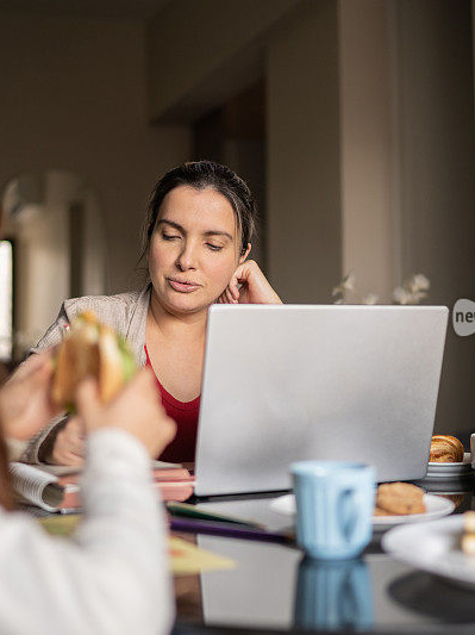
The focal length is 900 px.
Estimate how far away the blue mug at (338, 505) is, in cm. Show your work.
Edge pixels: (333, 460), (333, 561)
True size ≈ 9.5 cm
Apparent size = 561 − 460 = 101 px
Depth = focal length × true size ÷ apparent size = 900 × 9.5 ÷ 101 = 84.7 cm
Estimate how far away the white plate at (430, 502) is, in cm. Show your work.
Edge pixels: (268, 507), (455, 507)
True size ≈ 21.5 cm
Apparent size = 455 − 268 = 187 px
Depth = focal length × true size ÷ apparent size = 900 × 21.5 ÷ 187 = 103.5 cm
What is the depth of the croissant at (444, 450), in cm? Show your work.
Edge pixels: (429, 449), (464, 449)
True size ≈ 5.7 cm
Apparent size = 464 − 429 = 35 px
Depth = focal length × true size ÷ apparent size = 900 × 5.7 ÷ 35 = 146.6 cm
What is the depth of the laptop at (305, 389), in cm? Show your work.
Edge pixels: (200, 401), (437, 401)
True size ≈ 30.8 cm
Apparent size = 437 − 200 = 237 px
Depth = focal length × true size ÷ apparent size = 900 × 30.8 ÷ 237 = 117.0 cm
